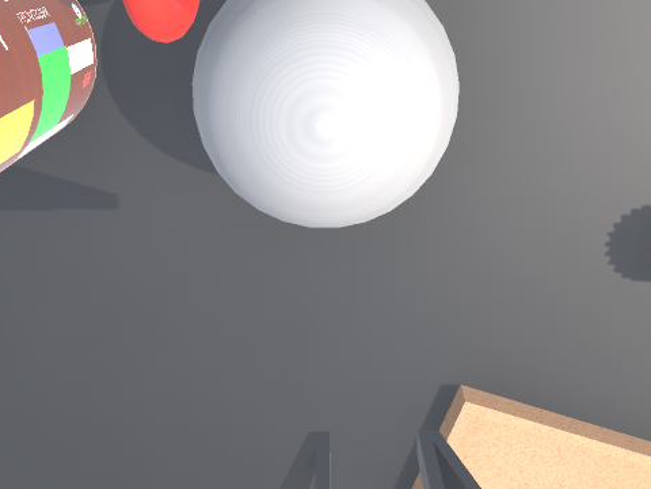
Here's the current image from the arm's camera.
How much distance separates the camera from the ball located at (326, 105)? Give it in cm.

16.1 cm

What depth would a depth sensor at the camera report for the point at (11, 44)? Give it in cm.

16.4 cm

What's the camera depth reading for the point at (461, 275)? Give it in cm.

24.8 cm

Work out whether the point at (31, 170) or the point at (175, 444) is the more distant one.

the point at (175, 444)

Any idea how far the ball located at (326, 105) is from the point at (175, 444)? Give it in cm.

16.1 cm

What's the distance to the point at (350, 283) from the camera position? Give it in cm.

25.0 cm

